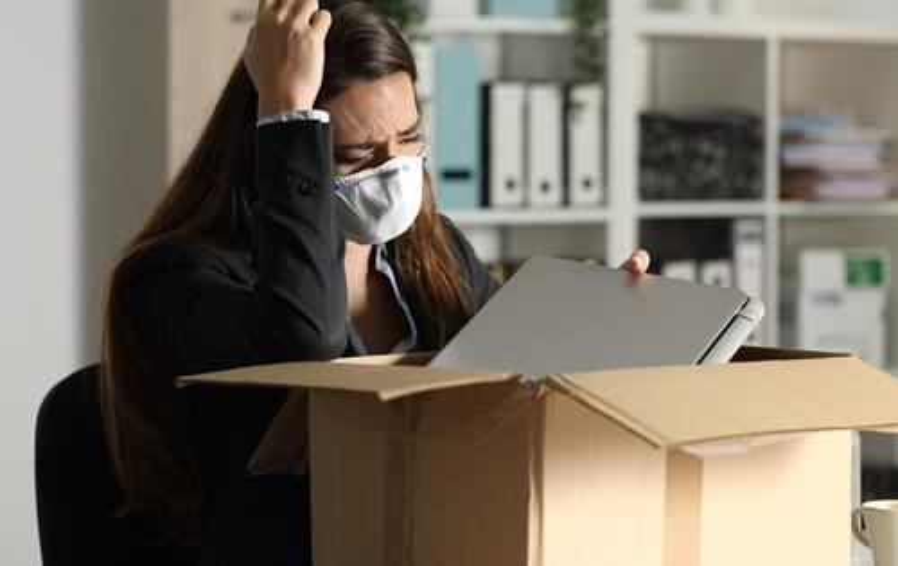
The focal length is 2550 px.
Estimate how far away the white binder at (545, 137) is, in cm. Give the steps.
Edges: (545, 83), (545, 207)
Actual size ≈ 28.5 cm
Apparent size = 207 - 83 = 124 px
Distance = focal length × actual size / apparent size = 2550 × 28.5 / 124 = 586.1 cm
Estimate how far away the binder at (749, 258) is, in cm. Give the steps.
Edges: (749, 218), (749, 295)
Actual size ≈ 19.3 cm
Apparent size = 295 - 218 = 77 px
Distance = focal length × actual size / apparent size = 2550 × 19.3 / 77 = 639.2 cm
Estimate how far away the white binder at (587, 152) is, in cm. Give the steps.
Edges: (584, 84), (586, 205)
Actual size ≈ 28.4 cm
Apparent size = √((586 - 584)² + (205 - 84)²) = 121 px
Distance = focal length × actual size / apparent size = 2550 × 28.4 / 121 = 598.5 cm
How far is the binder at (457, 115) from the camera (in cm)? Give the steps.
Edges: (457, 42), (457, 208)
Actual size ≈ 37.2 cm
Apparent size = 208 - 42 = 166 px
Distance = focal length × actual size / apparent size = 2550 × 37.2 / 166 = 571.4 cm
